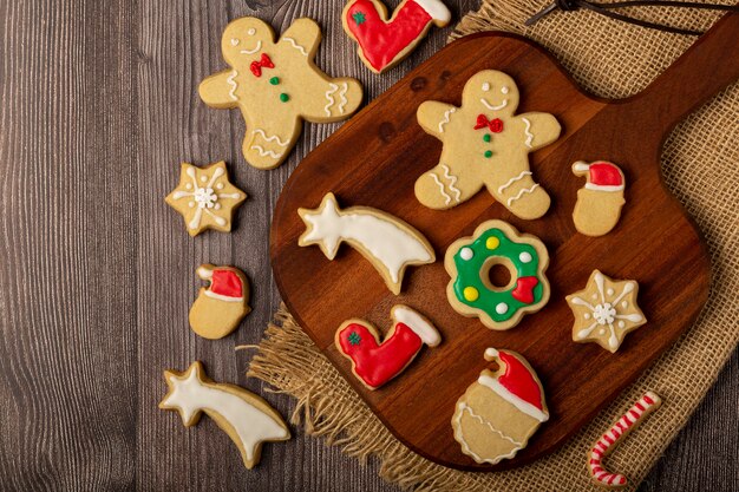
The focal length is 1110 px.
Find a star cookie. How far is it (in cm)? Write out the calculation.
Location: (606, 312)
Endpoints: (583, 342), (627, 280)
Size in the image = sqrt((627 - 583)^2 + (342 - 280)^2) = 76 px
Actual size: about 4.5 cm
Depth = focal length * actual size / size in the image = 1110 * 4.5 / 76 = 65.7 cm
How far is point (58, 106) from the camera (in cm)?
73.8
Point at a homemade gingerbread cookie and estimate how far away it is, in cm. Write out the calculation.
Location: (276, 86)
Endpoints: (224, 31), (312, 122)
Size in the image = sqrt((312 - 224)^2 + (122 - 31)^2) = 127 px
Actual size: about 8.0 cm
Depth = focal length * actual size / size in the image = 1110 * 8.0 / 127 = 69.9 cm
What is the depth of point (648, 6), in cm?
67.7
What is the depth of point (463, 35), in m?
0.693
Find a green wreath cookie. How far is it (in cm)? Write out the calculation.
Location: (477, 275)
Endpoints: (444, 263), (548, 286)
Size in the image = sqrt((548 - 444)^2 + (286 - 263)^2) = 107 px
Actual size: about 6.3 cm
Depth = focal length * actual size / size in the image = 1110 * 6.3 / 107 = 65.4 cm
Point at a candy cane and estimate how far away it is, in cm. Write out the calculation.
Location: (616, 438)
Endpoints: (594, 479), (649, 392)
Size in the image = sqrt((649 - 594)^2 + (479 - 392)^2) = 103 px
Actual size: about 6.3 cm
Depth = focal length * actual size / size in the image = 1110 * 6.3 / 103 = 67.9 cm
